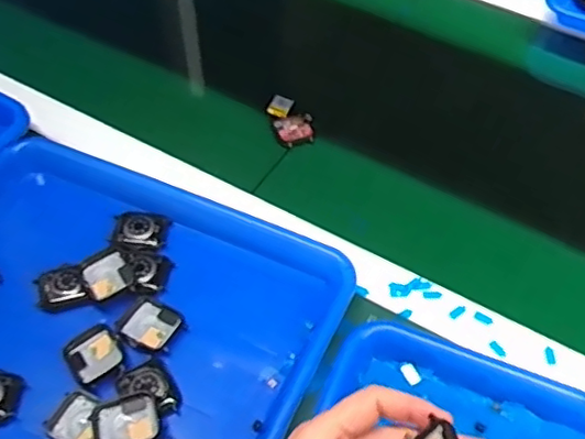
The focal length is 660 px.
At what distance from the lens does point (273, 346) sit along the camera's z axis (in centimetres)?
50.0

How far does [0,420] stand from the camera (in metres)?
0.464

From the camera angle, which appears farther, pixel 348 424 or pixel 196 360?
pixel 196 360

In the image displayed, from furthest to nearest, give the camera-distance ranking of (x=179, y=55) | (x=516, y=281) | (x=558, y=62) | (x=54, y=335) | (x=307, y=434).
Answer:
(x=179, y=55), (x=516, y=281), (x=558, y=62), (x=54, y=335), (x=307, y=434)

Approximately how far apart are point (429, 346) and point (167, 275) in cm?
21.5

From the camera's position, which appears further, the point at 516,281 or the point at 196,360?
the point at 516,281

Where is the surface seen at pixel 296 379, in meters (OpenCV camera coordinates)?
(0.003, 0.112, 0.462)

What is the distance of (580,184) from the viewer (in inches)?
46.07

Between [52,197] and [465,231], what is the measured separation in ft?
1.899

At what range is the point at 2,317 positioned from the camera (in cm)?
51.5

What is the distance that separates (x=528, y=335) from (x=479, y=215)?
1.435ft

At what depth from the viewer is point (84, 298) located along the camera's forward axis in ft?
1.702

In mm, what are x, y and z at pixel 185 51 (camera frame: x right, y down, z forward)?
(-175, -277, 1100)

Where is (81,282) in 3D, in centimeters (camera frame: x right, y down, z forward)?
(-16.4, 4.9, 52.5)

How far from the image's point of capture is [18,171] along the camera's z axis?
584 millimetres

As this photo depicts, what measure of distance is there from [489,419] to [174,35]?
2.658 ft

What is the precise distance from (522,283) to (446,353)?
0.508m

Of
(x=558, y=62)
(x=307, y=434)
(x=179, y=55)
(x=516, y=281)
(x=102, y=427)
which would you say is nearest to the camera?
(x=307, y=434)

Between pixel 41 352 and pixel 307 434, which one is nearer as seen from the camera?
pixel 307 434

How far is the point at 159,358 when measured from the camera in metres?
0.482

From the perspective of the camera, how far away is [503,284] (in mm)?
941

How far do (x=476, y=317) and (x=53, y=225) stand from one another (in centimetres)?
36.5

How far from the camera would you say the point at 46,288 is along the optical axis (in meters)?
0.517
